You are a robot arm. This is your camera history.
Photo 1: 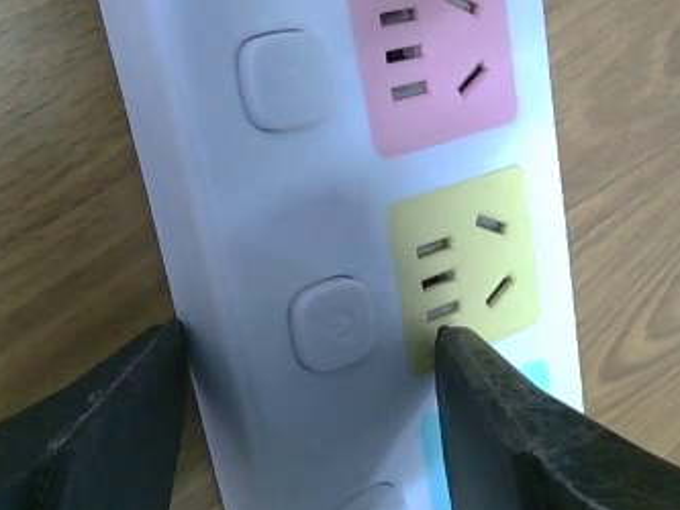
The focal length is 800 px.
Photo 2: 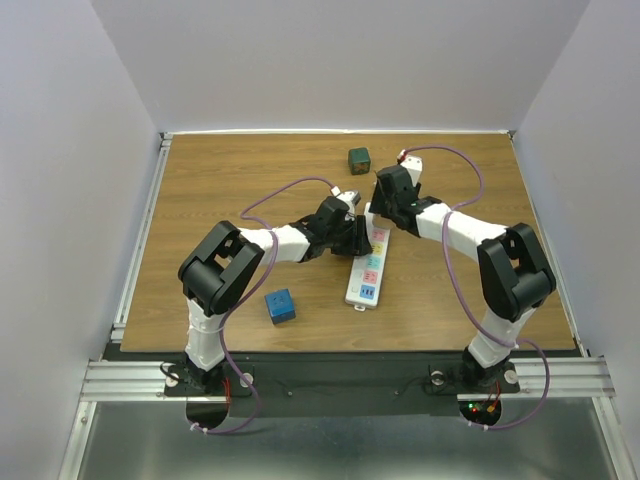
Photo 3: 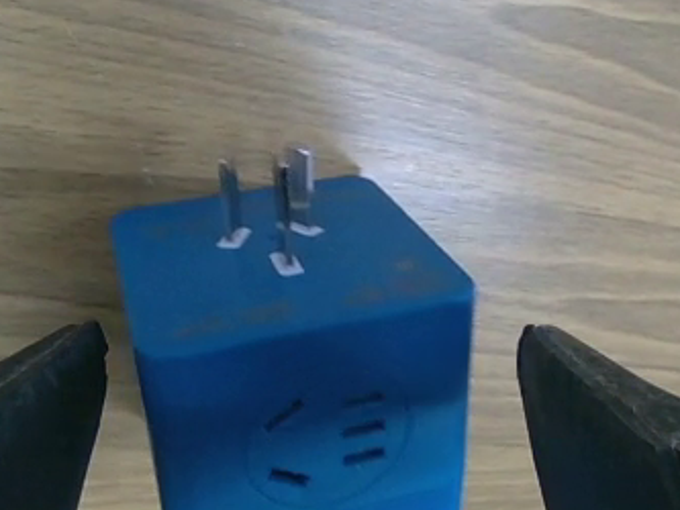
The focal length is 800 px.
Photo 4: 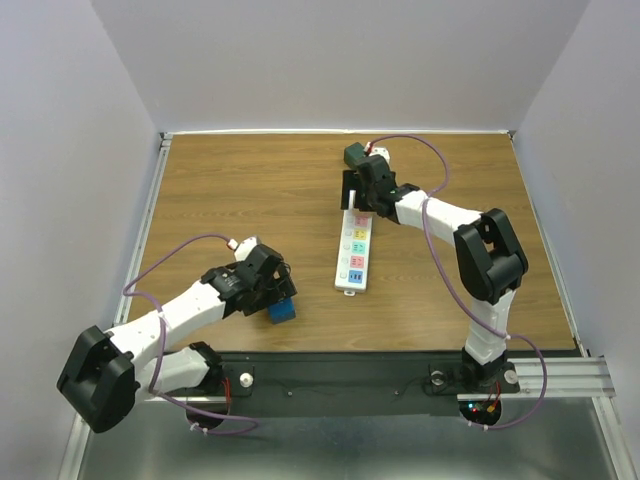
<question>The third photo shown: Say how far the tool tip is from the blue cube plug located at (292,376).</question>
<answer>2.1 cm</answer>
